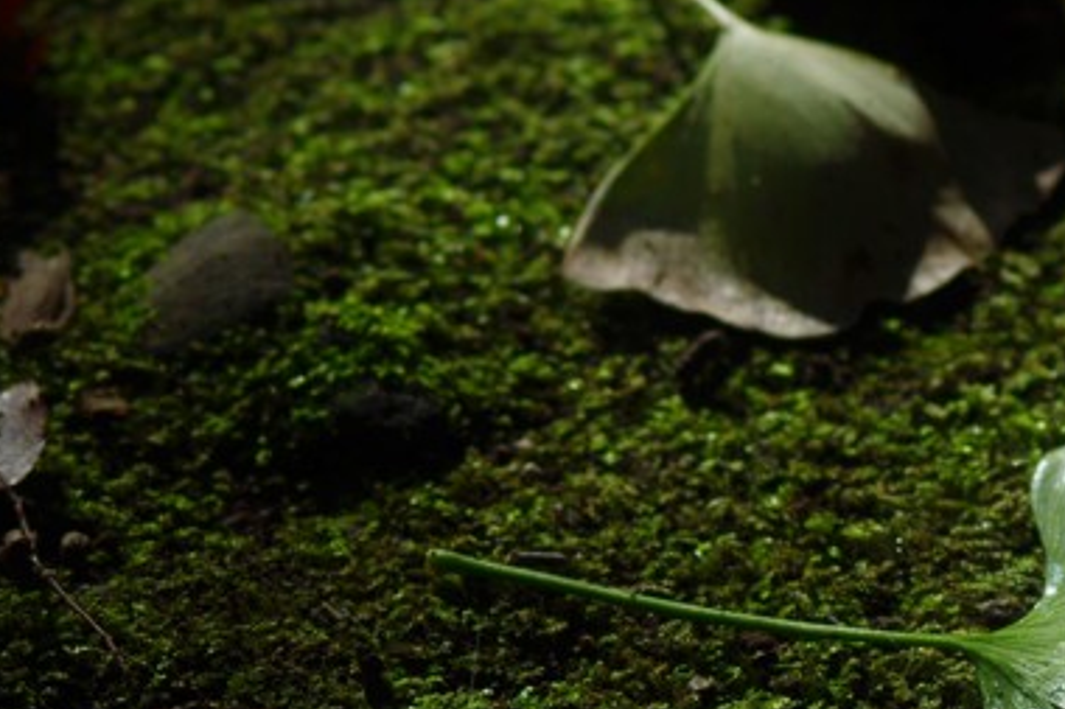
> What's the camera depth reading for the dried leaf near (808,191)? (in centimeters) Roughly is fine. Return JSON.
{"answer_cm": 41}
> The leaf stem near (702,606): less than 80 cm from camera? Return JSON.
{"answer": true}
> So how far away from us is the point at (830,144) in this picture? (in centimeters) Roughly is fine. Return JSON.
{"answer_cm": 41}
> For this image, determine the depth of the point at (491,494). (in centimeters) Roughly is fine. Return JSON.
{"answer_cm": 40}
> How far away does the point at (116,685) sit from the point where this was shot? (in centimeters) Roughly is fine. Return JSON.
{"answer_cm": 38}
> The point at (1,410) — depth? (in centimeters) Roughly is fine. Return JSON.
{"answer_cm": 40}
